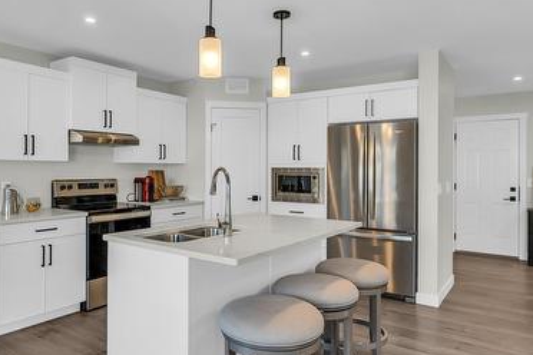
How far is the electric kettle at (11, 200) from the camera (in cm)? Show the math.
Edges: (9, 183), (7, 218)
Actual span ≈ 30.4 cm
Span in the image = √((9 − 7)² + (218 − 183)²) = 35 px
Focal length ≈ 410 px
Depth = focal length × actual span ÷ span in the image = 410 × 30.4 ÷ 35 = 356.1 cm
